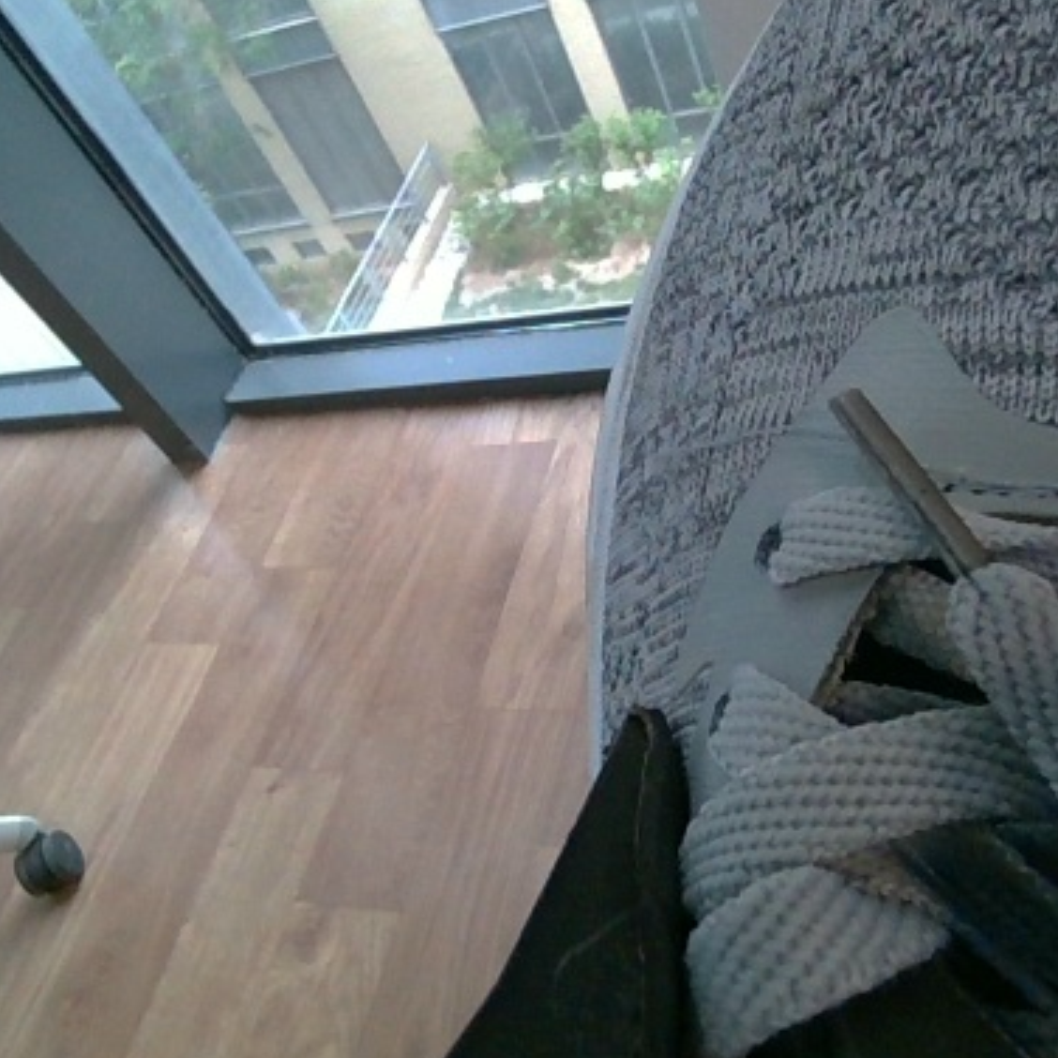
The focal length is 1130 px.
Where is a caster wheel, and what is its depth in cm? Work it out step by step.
Pixel: (49, 868)
Opposite edges: (14, 870), (83, 856)
Size in pixels = √((83 − 14)² + (870 − 856)²) = 70 px
True size ≈ 5.9 cm
Distance = focal length × true size / size in pixels = 1130 × 5.9 / 70 = 95.2 cm
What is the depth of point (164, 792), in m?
1.027
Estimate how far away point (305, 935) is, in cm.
87.3
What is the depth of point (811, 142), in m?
0.108
